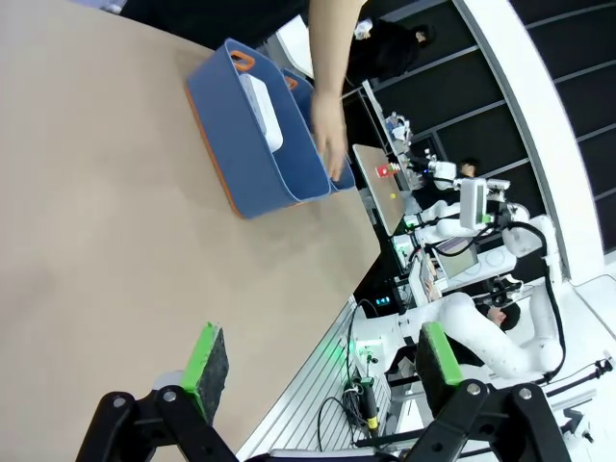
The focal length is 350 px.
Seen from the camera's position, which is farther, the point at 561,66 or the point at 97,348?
the point at 561,66

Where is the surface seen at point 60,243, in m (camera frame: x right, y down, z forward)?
(-0.215, 0.007, 0.250)

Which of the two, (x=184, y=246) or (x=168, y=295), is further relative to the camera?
(x=184, y=246)

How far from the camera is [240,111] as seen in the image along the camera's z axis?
0.461 meters

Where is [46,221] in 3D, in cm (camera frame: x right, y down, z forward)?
(-22.6, -1.2, 24.3)

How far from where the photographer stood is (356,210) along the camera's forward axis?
110.6 cm

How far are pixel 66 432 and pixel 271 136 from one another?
465mm

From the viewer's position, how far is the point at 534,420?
73 mm

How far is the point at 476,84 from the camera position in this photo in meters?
3.372

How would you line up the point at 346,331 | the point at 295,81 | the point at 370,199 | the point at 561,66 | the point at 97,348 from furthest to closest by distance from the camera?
the point at 561,66 > the point at 370,199 > the point at 346,331 > the point at 295,81 > the point at 97,348

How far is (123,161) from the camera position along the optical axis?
0.345 metres

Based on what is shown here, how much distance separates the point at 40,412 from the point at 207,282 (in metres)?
0.252

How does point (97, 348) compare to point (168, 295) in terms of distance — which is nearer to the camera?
point (97, 348)

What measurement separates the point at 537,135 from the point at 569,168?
0.520m

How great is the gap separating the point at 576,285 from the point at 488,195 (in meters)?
3.284

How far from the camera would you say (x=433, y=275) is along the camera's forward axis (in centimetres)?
264.4

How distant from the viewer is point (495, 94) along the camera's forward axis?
3318 mm

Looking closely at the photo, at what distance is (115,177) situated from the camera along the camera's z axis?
0.328m

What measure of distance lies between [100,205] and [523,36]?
4.299 metres

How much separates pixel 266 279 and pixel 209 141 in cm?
22.5

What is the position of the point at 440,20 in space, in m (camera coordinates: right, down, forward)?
(1.546, -2.515, 3.327)

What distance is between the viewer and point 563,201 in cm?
310.3

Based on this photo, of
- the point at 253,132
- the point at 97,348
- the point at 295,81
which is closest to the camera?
the point at 97,348
